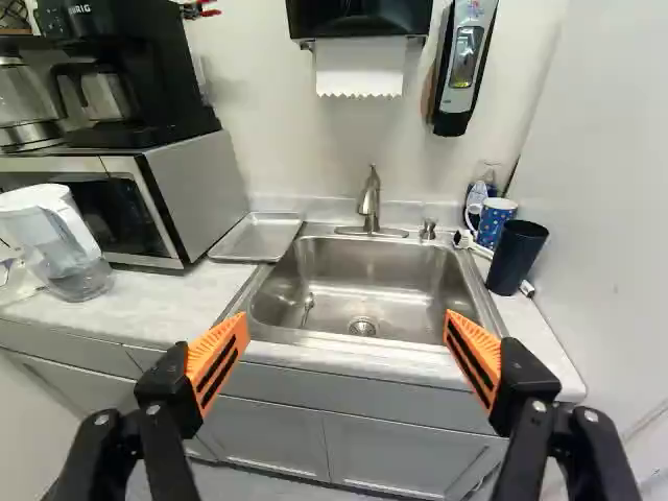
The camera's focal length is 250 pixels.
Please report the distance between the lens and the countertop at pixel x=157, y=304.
60.0 centimetres, roughly.
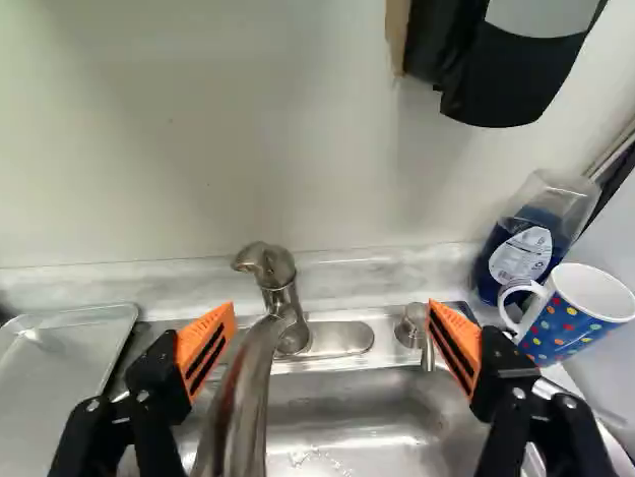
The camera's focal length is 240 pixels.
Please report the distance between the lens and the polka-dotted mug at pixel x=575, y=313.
24.9 centimetres, roughly.
